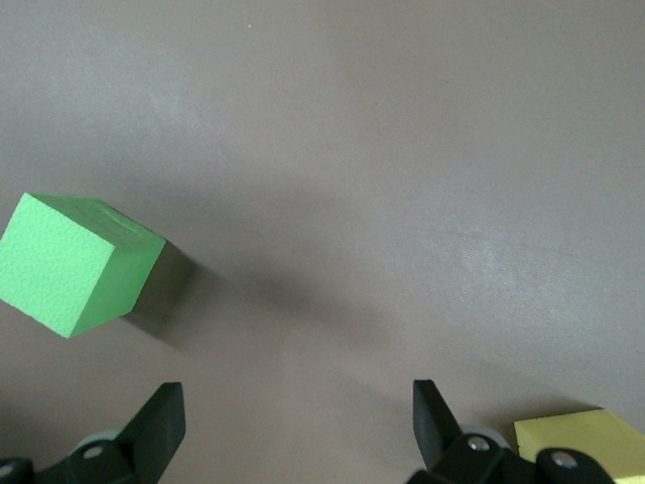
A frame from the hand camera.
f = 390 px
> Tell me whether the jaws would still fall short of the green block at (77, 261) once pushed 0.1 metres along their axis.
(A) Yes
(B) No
(B) No
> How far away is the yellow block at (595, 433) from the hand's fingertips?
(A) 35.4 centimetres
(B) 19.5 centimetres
(B) 19.5 centimetres
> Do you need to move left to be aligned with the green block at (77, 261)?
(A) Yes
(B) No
(A) Yes
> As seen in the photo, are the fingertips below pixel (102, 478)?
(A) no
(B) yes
(A) no
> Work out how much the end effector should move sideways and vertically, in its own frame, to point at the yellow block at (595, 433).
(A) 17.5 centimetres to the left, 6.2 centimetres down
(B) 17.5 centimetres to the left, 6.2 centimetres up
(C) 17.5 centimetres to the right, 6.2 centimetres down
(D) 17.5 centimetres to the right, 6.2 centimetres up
(C) 17.5 centimetres to the right, 6.2 centimetres down
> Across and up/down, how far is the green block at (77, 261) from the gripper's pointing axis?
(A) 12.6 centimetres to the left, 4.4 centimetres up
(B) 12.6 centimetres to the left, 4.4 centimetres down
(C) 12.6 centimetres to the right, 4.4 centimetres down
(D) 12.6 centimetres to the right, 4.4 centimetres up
(A) 12.6 centimetres to the left, 4.4 centimetres up
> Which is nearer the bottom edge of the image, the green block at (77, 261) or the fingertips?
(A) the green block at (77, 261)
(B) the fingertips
(B) the fingertips
